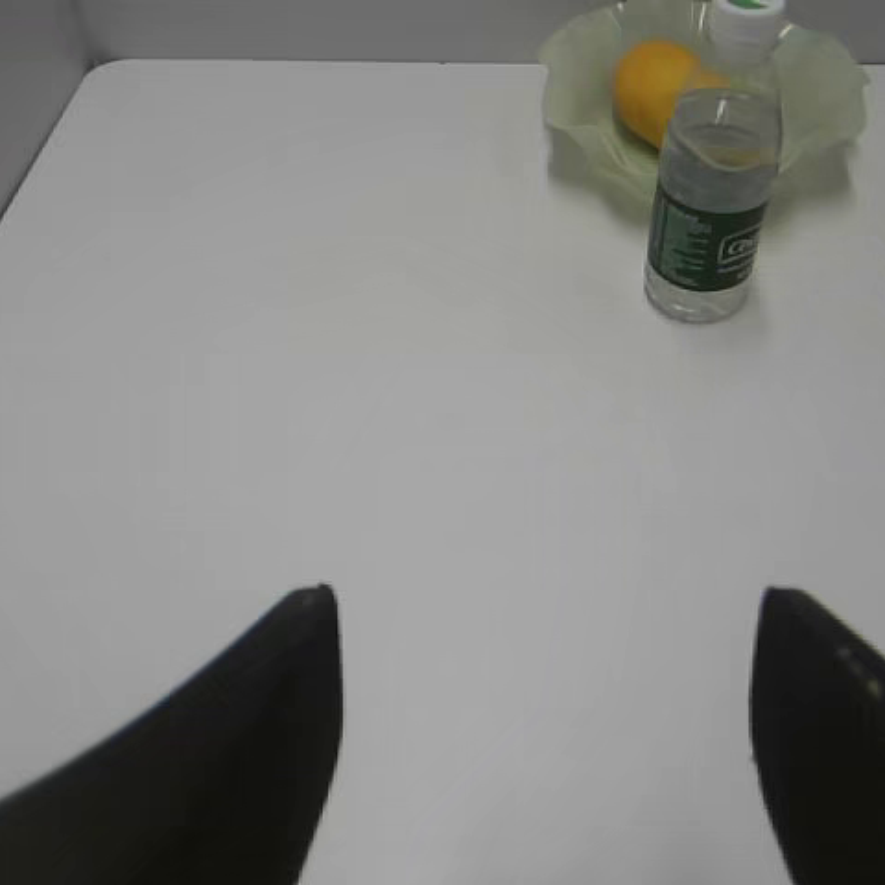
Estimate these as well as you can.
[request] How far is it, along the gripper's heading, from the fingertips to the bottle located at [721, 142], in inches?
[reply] Approximately 13.7in.
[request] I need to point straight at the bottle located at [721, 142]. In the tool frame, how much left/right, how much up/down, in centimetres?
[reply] Right by 9.0cm, up by 3.7cm.
